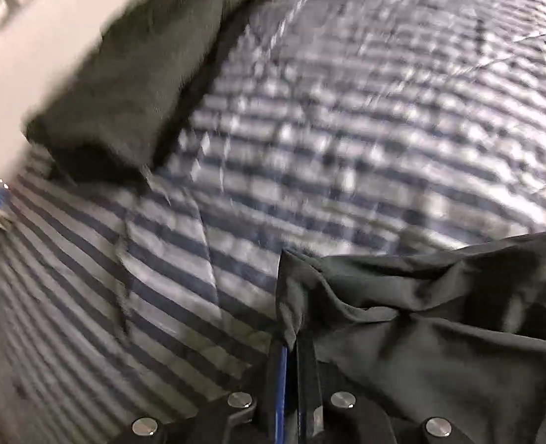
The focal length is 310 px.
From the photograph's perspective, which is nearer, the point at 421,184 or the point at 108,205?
the point at 421,184

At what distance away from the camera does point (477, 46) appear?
0.586 feet

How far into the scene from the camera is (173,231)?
20.6cm

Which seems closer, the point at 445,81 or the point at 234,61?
the point at 445,81

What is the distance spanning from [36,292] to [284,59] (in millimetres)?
347

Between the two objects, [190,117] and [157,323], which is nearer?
[157,323]

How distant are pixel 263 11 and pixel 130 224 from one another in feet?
0.877

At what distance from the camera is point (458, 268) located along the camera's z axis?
12.8 cm

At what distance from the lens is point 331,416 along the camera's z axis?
64 mm

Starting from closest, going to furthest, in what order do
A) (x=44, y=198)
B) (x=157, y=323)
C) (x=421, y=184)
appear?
(x=421, y=184)
(x=157, y=323)
(x=44, y=198)

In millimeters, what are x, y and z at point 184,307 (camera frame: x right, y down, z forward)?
(-57, 53, 181)

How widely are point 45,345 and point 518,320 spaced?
38.2cm

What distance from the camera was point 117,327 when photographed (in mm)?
196

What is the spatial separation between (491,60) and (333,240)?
0.652ft

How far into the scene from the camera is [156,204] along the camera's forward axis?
0.728 feet

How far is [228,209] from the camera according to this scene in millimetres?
195

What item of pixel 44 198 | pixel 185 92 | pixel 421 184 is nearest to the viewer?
pixel 421 184

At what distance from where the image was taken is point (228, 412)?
6.5 cm

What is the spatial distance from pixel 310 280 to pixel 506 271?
10.0cm

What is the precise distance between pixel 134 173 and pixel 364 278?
0.210 m

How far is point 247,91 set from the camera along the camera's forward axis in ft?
0.765

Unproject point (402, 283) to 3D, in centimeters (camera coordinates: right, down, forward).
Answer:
(6.2, 2.9, 13.5)

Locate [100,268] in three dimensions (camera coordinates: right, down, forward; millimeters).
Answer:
(-145, 35, 223)
